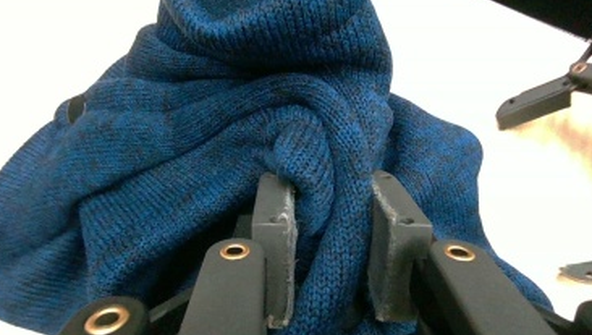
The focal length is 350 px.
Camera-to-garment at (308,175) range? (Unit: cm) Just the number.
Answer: 8.9
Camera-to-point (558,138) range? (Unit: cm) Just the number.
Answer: 24.0
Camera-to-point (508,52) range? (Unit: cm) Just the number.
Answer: 27.4
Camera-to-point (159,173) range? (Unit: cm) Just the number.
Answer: 10.4
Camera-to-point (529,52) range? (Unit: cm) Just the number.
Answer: 27.7
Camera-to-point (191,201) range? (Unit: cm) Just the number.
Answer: 9.6
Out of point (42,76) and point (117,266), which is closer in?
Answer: point (117,266)
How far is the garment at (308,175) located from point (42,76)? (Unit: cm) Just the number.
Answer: 20.1
